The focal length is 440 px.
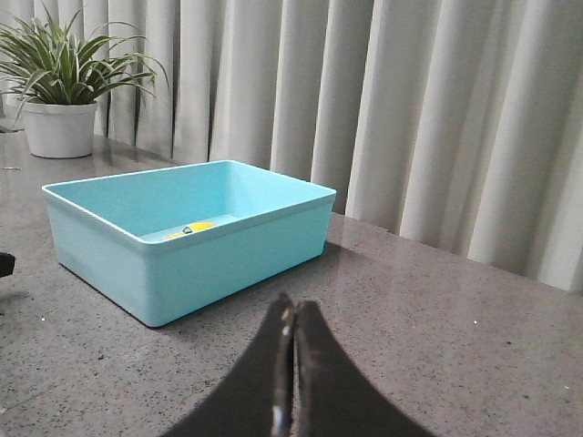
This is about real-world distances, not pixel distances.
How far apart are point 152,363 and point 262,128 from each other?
2.160 feet

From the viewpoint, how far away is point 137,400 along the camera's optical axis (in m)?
0.372

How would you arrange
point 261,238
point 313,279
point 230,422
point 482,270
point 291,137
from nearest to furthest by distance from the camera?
point 230,422 < point 261,238 < point 313,279 < point 482,270 < point 291,137

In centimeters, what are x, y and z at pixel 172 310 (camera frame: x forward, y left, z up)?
(47.2, 12.9, -10.8)

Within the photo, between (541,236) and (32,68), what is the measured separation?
1132 millimetres

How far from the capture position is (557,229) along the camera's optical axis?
65.2 cm

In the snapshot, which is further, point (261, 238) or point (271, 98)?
point (271, 98)

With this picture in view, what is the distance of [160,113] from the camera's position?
3.881 ft

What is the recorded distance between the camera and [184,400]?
1.237 feet

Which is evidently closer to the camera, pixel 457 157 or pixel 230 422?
pixel 230 422

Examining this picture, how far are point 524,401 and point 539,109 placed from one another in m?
0.404

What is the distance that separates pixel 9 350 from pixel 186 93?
31.20 inches

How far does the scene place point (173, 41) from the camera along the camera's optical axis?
1.111 m

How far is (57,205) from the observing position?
1.762 ft

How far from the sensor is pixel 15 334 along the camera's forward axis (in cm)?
44.0

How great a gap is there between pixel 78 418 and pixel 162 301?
13.2 cm

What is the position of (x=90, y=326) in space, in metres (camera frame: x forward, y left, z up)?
(0.463, 0.210, -0.121)

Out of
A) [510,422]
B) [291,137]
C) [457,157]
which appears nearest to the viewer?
[510,422]

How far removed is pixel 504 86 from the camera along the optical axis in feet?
2.157

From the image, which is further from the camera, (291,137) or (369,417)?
(291,137)

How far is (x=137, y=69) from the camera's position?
1192 millimetres

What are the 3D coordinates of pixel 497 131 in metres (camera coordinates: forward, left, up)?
(0.663, -0.299, 0.114)

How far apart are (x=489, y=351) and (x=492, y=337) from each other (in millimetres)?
33
